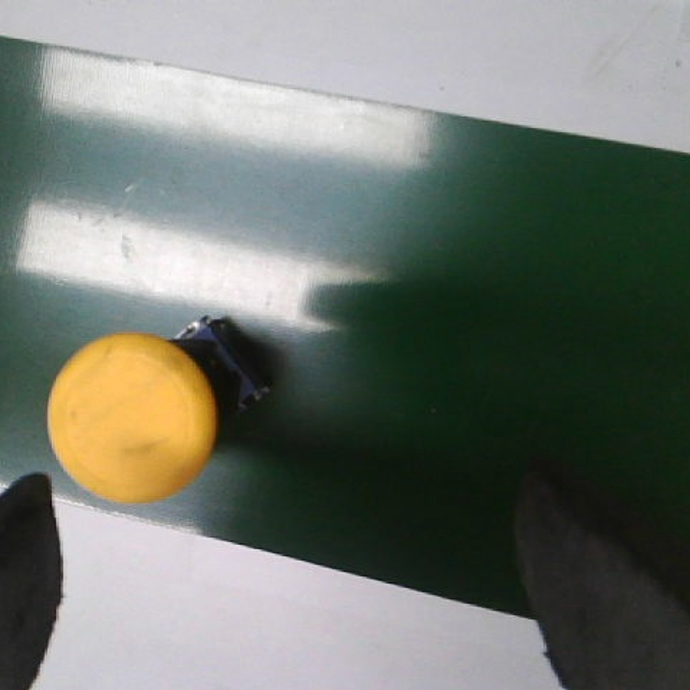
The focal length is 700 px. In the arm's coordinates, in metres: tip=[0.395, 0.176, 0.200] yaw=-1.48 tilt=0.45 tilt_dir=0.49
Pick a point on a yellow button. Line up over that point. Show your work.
Yellow button: pixel (131, 416)
Spot straight below the gripper: (354, 446)
Gap right in the picture: about -0.037 m
Gap up in the picture: about 0.017 m
Picture right, in the arm's axes = (cos(yaw), sin(yaw)) = (cos(-1.48), sin(-1.48)) = (0.091, -0.996)
Picture up, in the arm's axes = (-sin(yaw), cos(yaw)) = (0.996, 0.091)
Move = gap right * picture right + gap up * picture up = -0.037 * (0.091, -0.996) + 0.017 * (0.996, 0.091) = (0.014, 0.038) m
Target = tip + move = (0.395, 0.176) + (0.014, 0.038) = (0.409, 0.214) m
Distance to move = sqrt(0.014^2 + 0.038^2) = 0.040 m
Lined up to begin with (within 0.02 m)? 0.040 >= 0.02, so no
